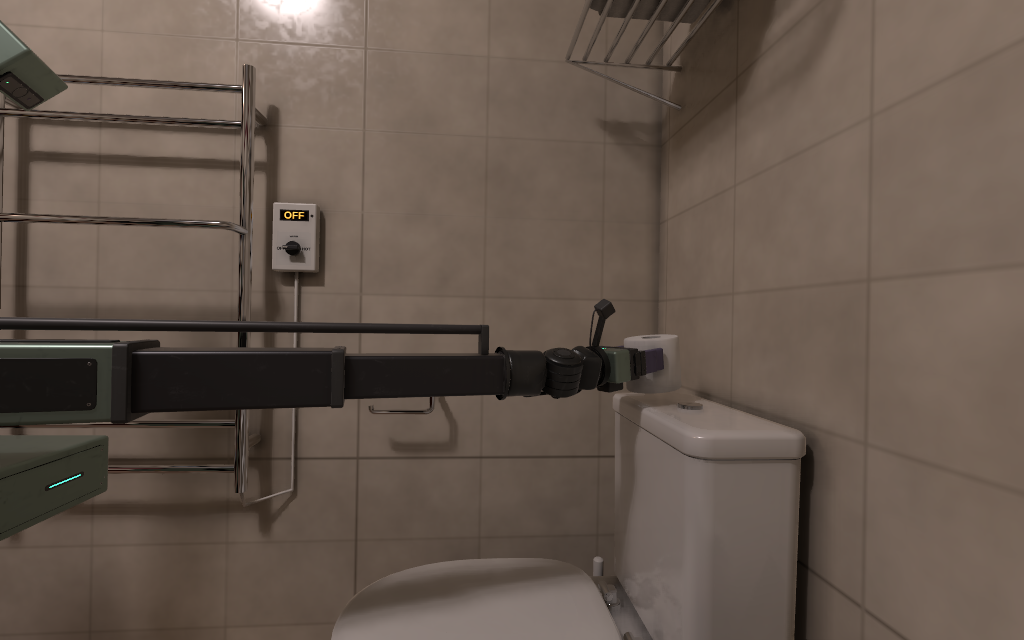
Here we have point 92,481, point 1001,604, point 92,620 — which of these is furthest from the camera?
point 92,620

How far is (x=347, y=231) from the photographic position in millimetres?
1153

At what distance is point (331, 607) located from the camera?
3.772 ft

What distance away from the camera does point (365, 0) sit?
1157 mm

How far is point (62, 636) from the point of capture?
3.597 feet

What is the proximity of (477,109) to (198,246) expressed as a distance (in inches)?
29.34

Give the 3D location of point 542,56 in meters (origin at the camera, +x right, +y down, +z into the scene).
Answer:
(0.077, -0.663, 1.195)

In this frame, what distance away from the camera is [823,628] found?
640 mm

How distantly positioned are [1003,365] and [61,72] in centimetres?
174.0

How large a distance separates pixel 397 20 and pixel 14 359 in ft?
3.416

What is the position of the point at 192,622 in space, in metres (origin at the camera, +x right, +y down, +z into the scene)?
(-0.755, 0.714, 1.121)

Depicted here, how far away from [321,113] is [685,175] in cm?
87.5

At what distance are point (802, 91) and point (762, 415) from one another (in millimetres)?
501

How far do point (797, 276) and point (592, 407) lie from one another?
618mm

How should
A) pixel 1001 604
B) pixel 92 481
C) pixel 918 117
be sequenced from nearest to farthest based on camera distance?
pixel 1001 604 < pixel 918 117 < pixel 92 481

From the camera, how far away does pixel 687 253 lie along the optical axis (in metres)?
1.064

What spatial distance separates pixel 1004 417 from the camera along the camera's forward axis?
42.9 centimetres

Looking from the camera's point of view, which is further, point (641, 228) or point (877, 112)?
point (641, 228)

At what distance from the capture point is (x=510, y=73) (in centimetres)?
118.8

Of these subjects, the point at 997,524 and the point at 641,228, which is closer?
the point at 997,524

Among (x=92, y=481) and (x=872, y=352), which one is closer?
(x=872, y=352)

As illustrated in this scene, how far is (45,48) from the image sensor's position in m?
1.093

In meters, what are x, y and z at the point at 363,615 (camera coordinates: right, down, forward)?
(-0.242, 0.481, 0.773)
